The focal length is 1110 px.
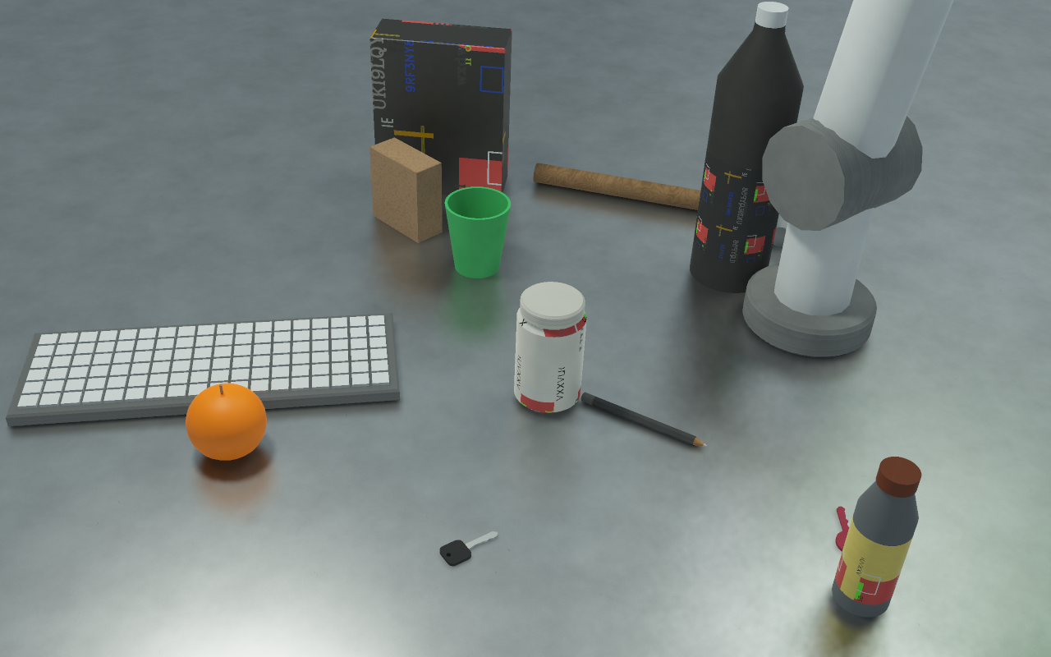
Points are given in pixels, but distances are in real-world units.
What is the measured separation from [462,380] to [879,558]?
43.7 centimetres

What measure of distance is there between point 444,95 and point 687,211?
1.089 ft

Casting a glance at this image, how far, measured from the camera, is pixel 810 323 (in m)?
1.138

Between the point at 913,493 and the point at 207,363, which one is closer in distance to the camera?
the point at 913,493

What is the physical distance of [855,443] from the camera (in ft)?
3.426

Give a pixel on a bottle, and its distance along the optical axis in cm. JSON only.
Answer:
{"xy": [738, 152], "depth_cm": 114.3}

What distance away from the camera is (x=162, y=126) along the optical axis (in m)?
1.520

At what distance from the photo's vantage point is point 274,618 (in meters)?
0.856

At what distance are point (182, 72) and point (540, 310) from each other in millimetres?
924

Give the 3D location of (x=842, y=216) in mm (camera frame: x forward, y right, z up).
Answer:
(1048, 299, 106)

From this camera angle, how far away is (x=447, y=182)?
1386mm

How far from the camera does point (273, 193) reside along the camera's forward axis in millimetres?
1384

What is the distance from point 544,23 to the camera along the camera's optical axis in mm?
1879

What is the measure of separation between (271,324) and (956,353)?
0.712m

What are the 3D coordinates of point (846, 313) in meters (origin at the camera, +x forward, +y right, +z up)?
(1.155, 0.334, 0.016)

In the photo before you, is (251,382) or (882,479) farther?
(251,382)

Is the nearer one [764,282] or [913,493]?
[913,493]

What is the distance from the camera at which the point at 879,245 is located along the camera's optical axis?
1334mm

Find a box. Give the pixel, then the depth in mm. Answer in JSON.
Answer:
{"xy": [445, 96], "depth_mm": 1318}
